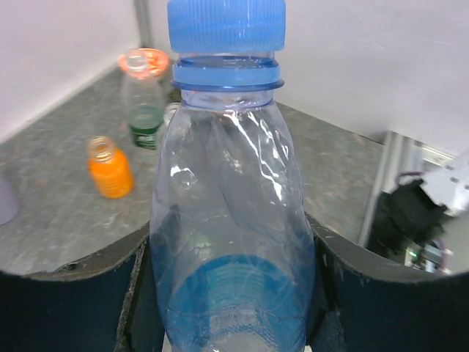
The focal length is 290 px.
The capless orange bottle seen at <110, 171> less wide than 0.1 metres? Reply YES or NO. YES
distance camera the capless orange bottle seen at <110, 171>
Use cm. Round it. 46 centimetres
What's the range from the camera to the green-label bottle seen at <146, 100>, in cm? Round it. 45 centimetres
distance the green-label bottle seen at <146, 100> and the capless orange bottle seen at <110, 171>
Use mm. 129 millimetres
